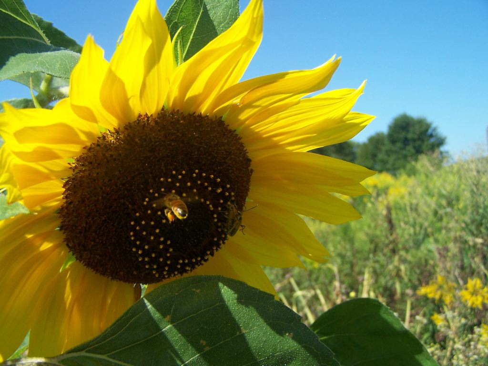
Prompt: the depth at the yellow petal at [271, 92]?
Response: Maybe 304 millimeters.

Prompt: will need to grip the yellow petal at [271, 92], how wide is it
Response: I'd estimate 17 millimeters.

